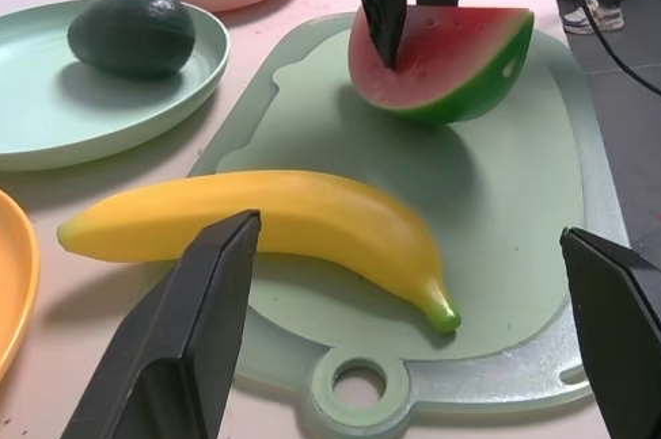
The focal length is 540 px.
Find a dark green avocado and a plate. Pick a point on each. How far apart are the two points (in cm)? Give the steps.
Dark green avocado: pixel (136, 34), depth ≈ 31.1 cm
Plate: pixel (18, 106), depth ≈ 31.4 cm
Offset in the image plane ≈ 8.2 cm
Depth offset = 31.4 − 31.1 = 0.3 cm
Straight-line distance = √(offset in the image plane² + depth offset²) = √(8.2² + 0.3²) = 8.2 cm
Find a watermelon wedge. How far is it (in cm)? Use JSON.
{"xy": [462, 57], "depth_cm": 25.2}
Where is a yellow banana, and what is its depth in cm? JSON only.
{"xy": [337, 220], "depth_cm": 20.3}
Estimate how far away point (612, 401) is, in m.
0.098
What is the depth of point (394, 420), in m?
0.171
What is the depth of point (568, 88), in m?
0.325
